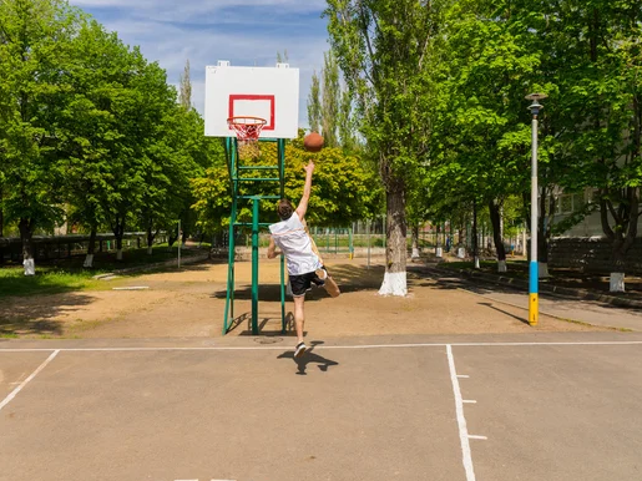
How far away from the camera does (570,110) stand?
18291mm

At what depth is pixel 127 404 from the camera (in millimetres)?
6236

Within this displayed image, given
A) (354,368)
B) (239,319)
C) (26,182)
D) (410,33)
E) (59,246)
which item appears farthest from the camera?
(59,246)

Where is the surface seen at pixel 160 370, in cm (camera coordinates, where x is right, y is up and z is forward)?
(-252, -204, 793)

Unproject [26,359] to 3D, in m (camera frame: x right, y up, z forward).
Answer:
(-5.03, -2.04, 8.65)

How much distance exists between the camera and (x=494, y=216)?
2917 centimetres

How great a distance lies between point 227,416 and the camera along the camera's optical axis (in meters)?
5.80

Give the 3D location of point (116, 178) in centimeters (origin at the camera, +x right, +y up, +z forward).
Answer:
(-1116, 337, 2758)

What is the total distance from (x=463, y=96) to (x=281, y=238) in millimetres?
15444

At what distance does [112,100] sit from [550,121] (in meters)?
22.1

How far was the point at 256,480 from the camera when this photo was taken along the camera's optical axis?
427cm

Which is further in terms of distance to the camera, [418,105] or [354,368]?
[418,105]

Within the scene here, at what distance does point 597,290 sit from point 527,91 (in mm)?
8230

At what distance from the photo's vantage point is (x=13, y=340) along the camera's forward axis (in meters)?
10.4

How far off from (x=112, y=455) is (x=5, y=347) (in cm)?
643

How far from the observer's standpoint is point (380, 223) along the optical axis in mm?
69395

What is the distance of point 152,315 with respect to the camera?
14.5m

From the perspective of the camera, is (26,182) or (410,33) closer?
(410,33)

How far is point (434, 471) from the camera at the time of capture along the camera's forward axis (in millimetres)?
4451

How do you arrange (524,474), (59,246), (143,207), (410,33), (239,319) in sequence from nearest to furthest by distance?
1. (524,474)
2. (239,319)
3. (410,33)
4. (143,207)
5. (59,246)

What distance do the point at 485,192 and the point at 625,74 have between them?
716 cm

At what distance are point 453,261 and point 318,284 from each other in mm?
40357

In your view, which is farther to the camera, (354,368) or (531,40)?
(531,40)
